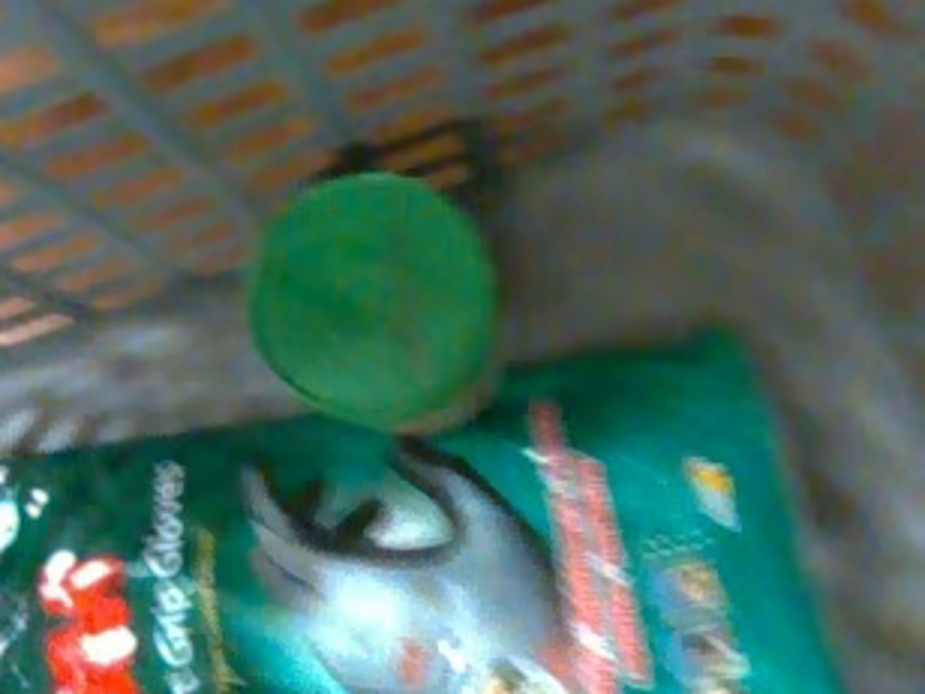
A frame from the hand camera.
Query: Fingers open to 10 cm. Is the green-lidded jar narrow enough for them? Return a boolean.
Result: true
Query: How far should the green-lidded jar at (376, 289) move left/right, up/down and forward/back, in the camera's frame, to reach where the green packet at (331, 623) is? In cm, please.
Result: 1.8 cm left, 10.0 cm down, 4.1 cm forward
